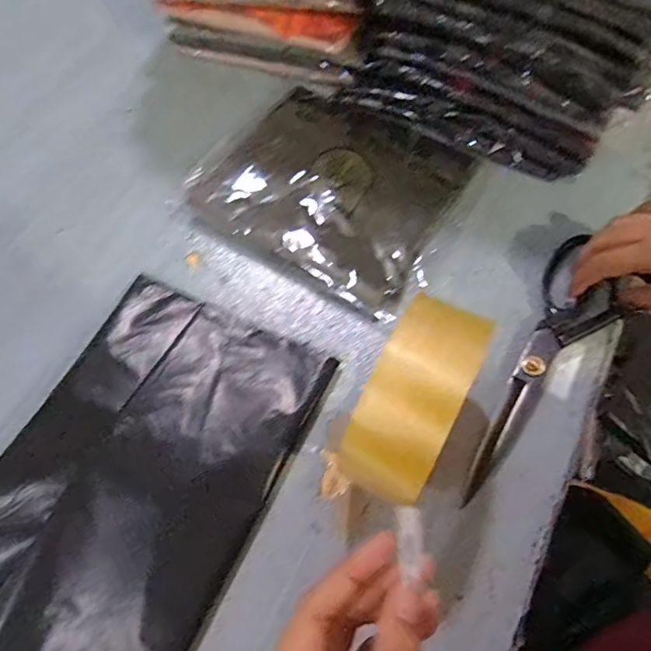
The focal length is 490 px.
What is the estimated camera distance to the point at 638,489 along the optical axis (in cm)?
89.1

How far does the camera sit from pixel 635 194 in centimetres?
46.3

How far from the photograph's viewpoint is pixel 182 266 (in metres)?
0.45

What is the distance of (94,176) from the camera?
0.51m

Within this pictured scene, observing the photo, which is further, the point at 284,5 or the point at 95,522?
the point at 284,5

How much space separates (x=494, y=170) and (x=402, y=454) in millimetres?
324

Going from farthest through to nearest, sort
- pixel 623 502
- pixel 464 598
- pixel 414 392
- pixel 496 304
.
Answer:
pixel 623 502 > pixel 496 304 > pixel 464 598 > pixel 414 392

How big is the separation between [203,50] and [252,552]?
51.9 cm

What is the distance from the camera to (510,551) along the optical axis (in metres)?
0.33

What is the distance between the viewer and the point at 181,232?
463 millimetres

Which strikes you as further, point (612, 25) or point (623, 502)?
point (623, 502)

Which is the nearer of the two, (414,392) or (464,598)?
(414,392)

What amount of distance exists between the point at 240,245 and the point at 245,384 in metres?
0.14

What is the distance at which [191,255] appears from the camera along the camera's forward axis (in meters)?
0.45

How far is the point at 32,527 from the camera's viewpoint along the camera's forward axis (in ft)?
1.11

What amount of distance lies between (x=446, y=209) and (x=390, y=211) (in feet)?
0.17

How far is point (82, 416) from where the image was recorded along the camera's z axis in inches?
14.00

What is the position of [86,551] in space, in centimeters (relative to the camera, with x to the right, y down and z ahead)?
(-15.7, 14.9, 32.4)

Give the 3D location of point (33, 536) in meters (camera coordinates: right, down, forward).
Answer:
(-0.199, 0.144, 0.336)

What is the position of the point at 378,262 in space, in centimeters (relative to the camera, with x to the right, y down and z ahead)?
(4.6, -5.5, 42.5)

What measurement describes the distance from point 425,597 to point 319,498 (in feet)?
0.54

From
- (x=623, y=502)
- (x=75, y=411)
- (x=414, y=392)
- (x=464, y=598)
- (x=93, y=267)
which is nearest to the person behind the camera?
(x=414, y=392)

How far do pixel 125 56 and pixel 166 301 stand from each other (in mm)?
327
